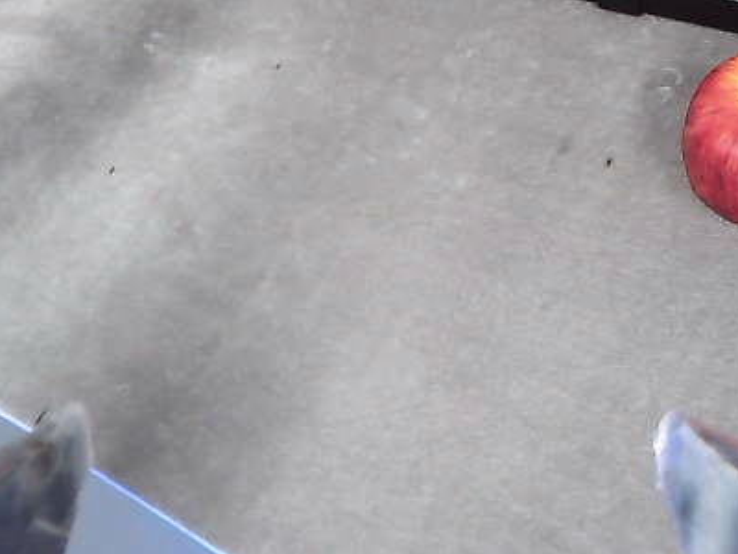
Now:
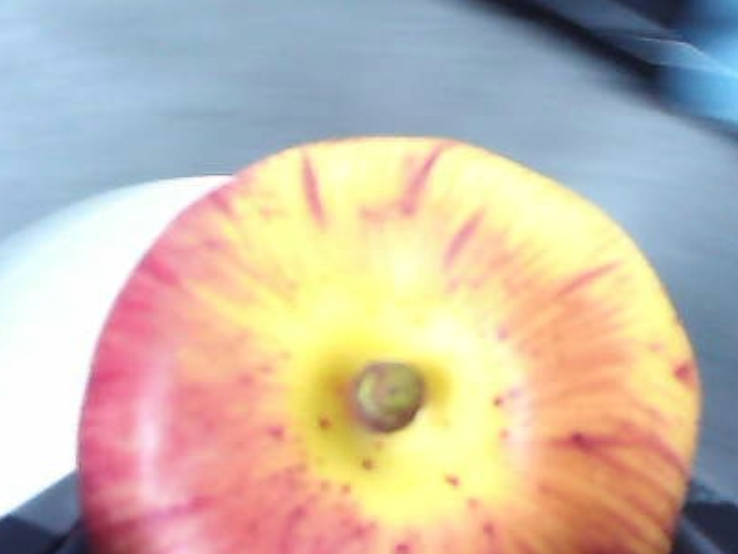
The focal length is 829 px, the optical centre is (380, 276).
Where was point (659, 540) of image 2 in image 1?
moved
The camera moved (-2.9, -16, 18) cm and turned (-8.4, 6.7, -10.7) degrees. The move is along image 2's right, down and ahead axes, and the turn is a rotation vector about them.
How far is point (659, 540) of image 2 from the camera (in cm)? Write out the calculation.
In image 1: it moved, so can't triangulate
Depth by eye ≈ 9.6 cm
